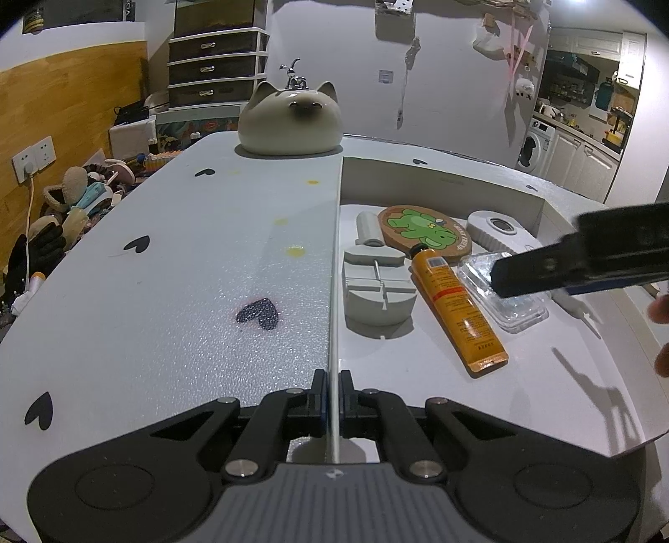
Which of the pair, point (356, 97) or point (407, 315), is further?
point (356, 97)

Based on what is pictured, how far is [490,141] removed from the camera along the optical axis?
1.106 meters

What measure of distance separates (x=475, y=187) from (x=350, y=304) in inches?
9.58

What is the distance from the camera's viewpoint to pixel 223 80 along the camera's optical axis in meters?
0.801

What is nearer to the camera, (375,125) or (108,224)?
(108,224)

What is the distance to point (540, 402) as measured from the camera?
0.167 m

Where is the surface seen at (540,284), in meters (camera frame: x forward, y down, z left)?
(0.098, -0.008, -0.077)

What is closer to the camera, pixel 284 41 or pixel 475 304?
pixel 475 304

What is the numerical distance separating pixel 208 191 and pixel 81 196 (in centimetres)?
64.8

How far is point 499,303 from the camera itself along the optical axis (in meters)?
0.228

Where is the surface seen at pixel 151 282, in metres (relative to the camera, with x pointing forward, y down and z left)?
(0.217, -0.018, 0.145)

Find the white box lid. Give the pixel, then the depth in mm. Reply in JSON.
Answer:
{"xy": [380, 296], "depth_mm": 195}

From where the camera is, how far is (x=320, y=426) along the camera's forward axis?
94mm

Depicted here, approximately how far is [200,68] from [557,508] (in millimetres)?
1220

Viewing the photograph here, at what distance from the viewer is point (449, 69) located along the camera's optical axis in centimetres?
91.3

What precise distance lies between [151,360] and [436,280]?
0.203m

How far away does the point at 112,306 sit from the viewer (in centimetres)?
19.5

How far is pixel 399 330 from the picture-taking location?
205mm
